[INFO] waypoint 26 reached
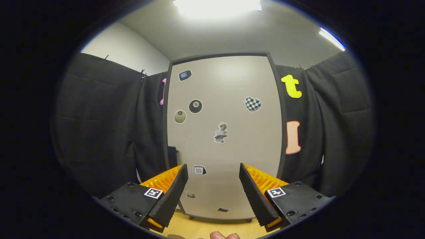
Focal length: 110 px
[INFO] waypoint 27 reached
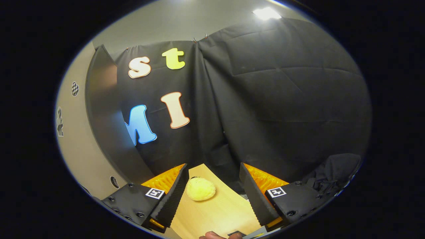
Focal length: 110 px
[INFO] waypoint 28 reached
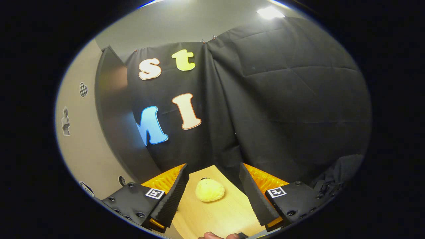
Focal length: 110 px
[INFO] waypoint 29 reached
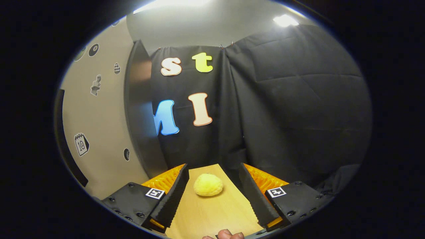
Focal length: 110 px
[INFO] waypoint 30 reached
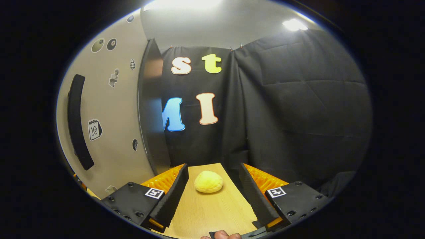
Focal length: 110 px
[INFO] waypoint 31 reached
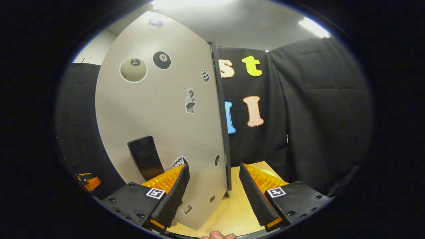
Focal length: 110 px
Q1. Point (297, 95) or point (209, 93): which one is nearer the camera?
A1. Point (209, 93)

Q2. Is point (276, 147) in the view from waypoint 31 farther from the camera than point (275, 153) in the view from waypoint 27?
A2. Yep

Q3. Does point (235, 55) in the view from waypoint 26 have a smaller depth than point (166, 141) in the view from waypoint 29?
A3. Yep

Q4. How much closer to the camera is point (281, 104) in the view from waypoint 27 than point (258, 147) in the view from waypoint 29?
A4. 23.3 cm

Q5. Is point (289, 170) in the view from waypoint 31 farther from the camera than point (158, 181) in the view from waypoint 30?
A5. Yep

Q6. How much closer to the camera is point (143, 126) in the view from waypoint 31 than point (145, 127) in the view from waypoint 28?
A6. 52.6 cm

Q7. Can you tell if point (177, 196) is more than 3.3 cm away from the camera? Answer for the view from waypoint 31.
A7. Yep

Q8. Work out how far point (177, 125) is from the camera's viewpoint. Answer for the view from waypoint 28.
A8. 79.1 cm

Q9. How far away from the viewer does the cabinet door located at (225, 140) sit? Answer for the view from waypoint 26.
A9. 29.7 cm

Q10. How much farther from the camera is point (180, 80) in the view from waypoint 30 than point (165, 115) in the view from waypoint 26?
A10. 49.2 cm

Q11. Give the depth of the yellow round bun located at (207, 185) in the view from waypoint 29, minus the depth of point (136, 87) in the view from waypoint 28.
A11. -14.5 cm

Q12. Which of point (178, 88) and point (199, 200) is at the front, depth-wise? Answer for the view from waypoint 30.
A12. Point (199, 200)

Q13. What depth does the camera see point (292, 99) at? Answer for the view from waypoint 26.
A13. 85.3 cm

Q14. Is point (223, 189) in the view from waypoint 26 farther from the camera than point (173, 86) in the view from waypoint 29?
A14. Nope

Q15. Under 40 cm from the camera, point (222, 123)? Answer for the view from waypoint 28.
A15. Nope

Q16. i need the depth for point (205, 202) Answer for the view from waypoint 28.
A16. 44.0 cm

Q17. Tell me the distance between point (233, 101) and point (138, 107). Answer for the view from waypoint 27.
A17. 70.3 cm

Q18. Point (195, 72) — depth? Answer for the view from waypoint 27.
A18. 84.3 cm

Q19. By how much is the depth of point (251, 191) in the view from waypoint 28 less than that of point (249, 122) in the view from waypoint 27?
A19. 67.0 cm

